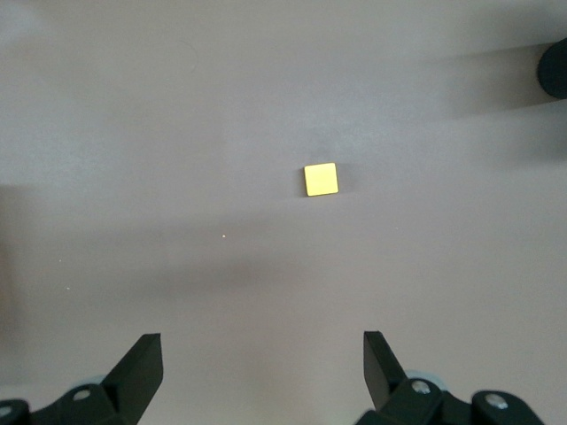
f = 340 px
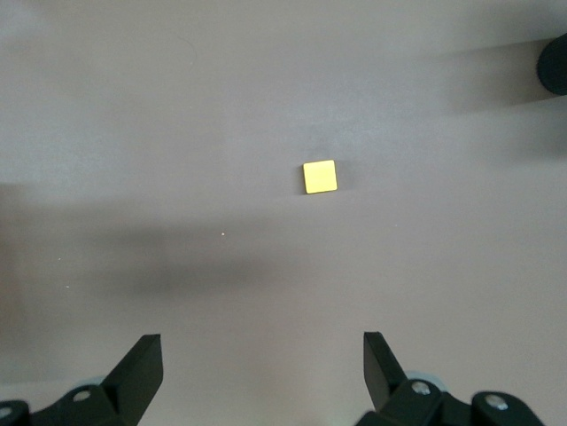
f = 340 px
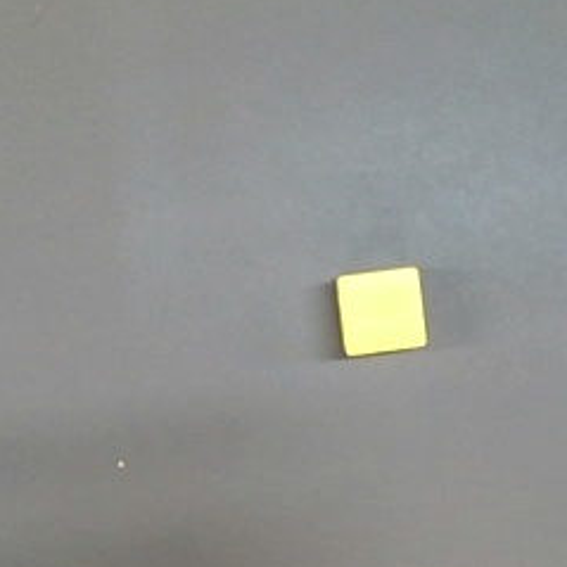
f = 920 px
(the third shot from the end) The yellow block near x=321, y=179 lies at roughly 570 mm from the camera.
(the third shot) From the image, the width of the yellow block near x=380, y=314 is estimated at 56 mm.
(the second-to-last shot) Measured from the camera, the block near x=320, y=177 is 569 mm away.
